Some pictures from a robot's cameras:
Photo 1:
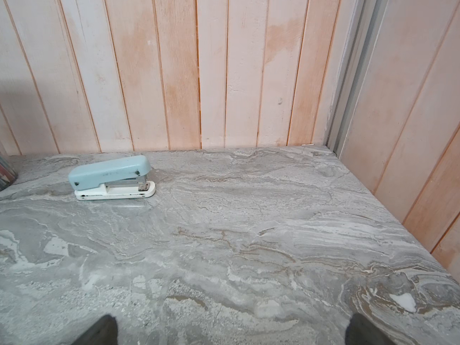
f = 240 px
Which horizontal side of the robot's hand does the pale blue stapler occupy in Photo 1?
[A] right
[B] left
[B]
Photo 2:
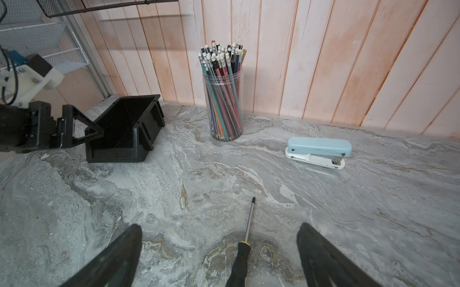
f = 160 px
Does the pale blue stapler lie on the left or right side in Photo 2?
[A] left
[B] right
[B]
